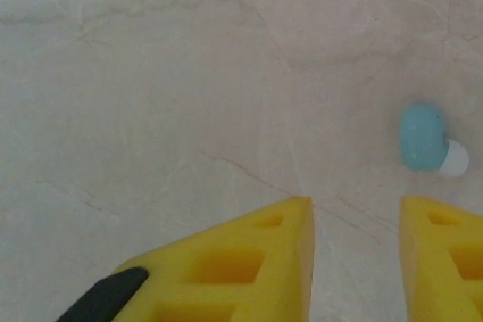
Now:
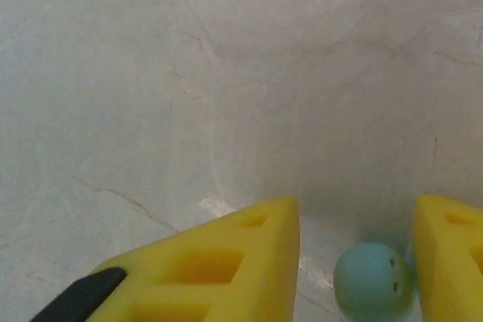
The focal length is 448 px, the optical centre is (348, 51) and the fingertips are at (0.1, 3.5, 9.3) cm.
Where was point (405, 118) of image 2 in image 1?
[403, 97]
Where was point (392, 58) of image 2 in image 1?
[393, 61]
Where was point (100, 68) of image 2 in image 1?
[219, 80]
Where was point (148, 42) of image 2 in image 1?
[248, 62]
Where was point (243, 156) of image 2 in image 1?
[307, 129]
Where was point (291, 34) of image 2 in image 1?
[333, 51]
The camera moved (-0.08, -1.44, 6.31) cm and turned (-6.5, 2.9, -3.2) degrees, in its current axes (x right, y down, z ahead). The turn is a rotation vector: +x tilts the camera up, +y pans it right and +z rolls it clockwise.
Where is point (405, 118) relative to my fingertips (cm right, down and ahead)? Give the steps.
In image 1: (403, 97)
Lens distortion: small
Without the rotation = (403, 97) rotated by (6.5, -2.9, 3.2) degrees = (379, 48)
Parallax in y = 48 - 118 = -70 px
Pixels from centre = 48 - 51 = -3 px
Depth = (focal length · move down - pixels from centre · move ahead) / parallax = (448 · (-1.44) - (-3) · 6.31) / (-70) = (-645.12 - (-18.93)) / (-70) = -626.19 / (-70) = 8.9 cm
Right of the camera = (x - centre x) · depth / focal length = (405 - 348) · 8.9 / 448 = 1.1 cm
Down from the camera = (y - centre y) · depth / focal length = (118 - 51) · 8.9 / 448 = 1.3 cm
Offset = (right, down, depth) - fingertips = (1.1, 1.3, 8.9) - (0.1, 3.5, 9.3) = (1.0, -2.2, -0.4) cm
Between the fingers? no
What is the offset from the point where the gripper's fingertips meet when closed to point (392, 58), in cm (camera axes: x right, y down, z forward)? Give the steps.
In image 1: (393, 61)
Lens distortion: small
Without the rotation = (393, 61) rotated by (6.5, -2.9, 3.2) degrees = (371, 12)
Parallax in y = 12 - 58 = -46 px
Pixels from centre = 12 - 51 = -39 px
Depth = (focal length · move down - pixels from centre · move ahead) / parallax = (448 · (-1.44) - (-39) · 6.31) / (-46) = (-645.12 - (-246.09)) / (-46) = -399.03 / (-46) = 8.7 cm
Right of the camera = (x - centre x) · depth / focal length = (392 - 348) · 8.7 / 448 = 0.9 cm
Down from the camera = (y - centre y) · depth / focal length = (58 - 51) · 8.7 / 448 = 0.1 cm
Offset = (right, down, depth) - fingertips = (0.9, 0.1, 8.7) - (0.1, 3.5, 9.3) = (0.8, -3.4, -0.6) cm
Between the fingers? no
